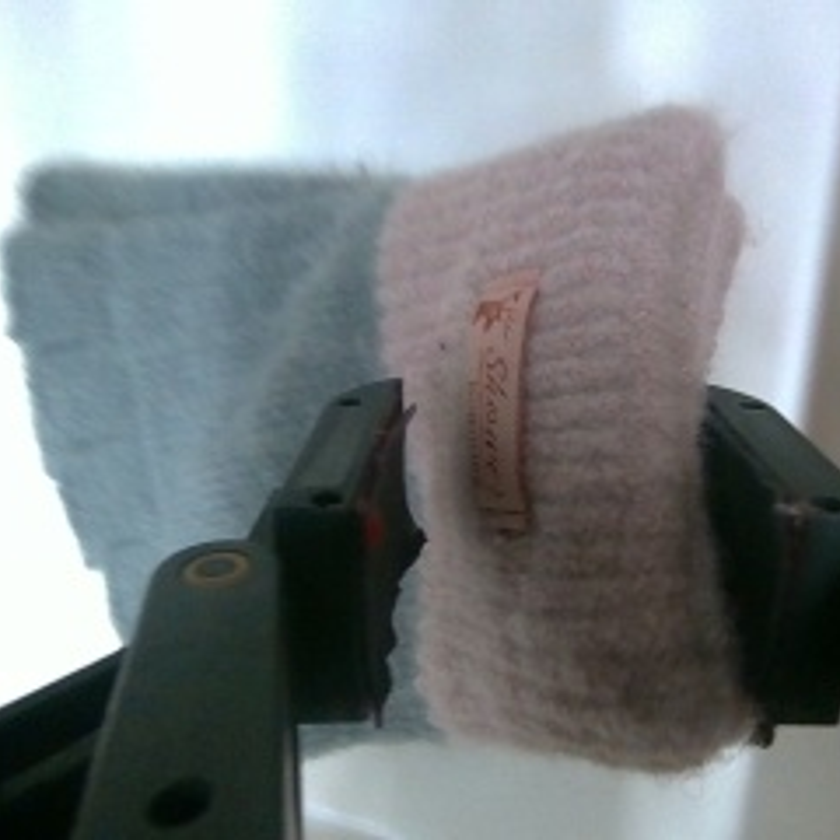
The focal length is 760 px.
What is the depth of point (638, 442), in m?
0.083
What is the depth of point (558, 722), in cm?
8.9
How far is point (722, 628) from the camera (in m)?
0.084
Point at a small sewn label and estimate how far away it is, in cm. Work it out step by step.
Position in the image: (502, 313)
Endpoints: (497, 529), (504, 278)
Apparent span = √((504 - 497)² + (529 - 278)²) = 251 px
Actual span ≈ 3.0 cm
Depth = focal length × actual span / apparent span = 760 × 3.0 / 251 = 9.1 cm
